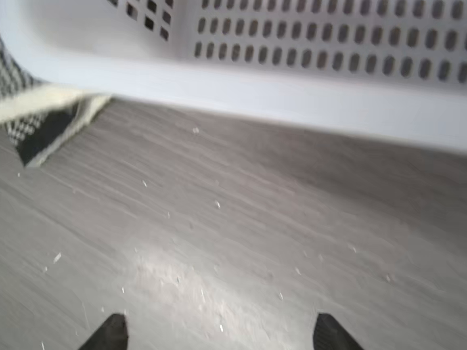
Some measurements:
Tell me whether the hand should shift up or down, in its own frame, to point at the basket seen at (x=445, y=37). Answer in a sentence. In gripper coordinates, pointing straight at the basket seen at (x=445, y=37) requires the gripper to move up.
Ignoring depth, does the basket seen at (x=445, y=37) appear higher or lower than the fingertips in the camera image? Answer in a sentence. The basket seen at (x=445, y=37) is higher in the camera image.
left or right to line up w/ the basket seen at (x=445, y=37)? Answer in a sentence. From the hand's current position, the basket seen at (x=445, y=37) is to the right.
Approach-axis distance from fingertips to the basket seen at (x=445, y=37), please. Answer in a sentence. To be level with the basket seen at (x=445, y=37), the gripper must still advance 10.6 cm.
